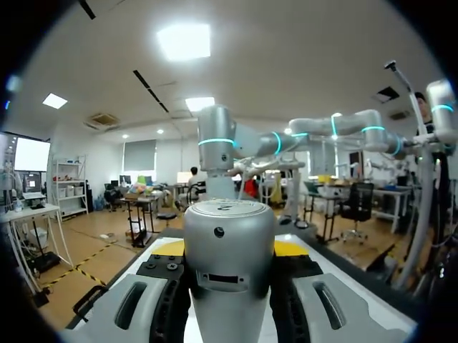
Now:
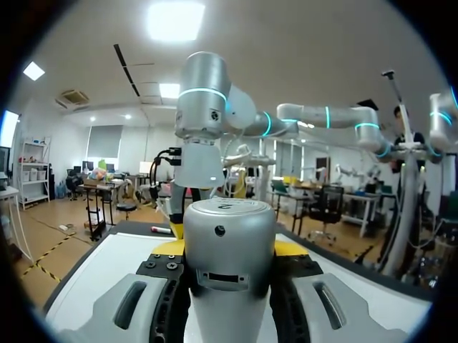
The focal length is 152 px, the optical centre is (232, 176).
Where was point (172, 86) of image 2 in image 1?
[199, 99]
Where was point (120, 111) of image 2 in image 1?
[152, 127]
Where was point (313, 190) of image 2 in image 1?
[347, 187]
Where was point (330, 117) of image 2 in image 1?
[336, 126]
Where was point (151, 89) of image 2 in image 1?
[178, 105]
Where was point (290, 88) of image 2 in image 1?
[311, 87]
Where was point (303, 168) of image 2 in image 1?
[337, 165]
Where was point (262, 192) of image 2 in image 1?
[294, 194]
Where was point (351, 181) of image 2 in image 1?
[382, 175]
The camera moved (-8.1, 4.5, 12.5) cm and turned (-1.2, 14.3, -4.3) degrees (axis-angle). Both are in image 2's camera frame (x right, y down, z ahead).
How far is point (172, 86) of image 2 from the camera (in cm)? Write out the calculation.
Same point in image 1: (199, 99)
Lens distortion: too large to triangulate
Estimated depth ~ 237.9 cm
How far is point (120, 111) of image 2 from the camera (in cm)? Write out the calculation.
Same point in image 1: (152, 127)
Lens distortion: too large to triangulate
Estimated depth ~ 301.4 cm
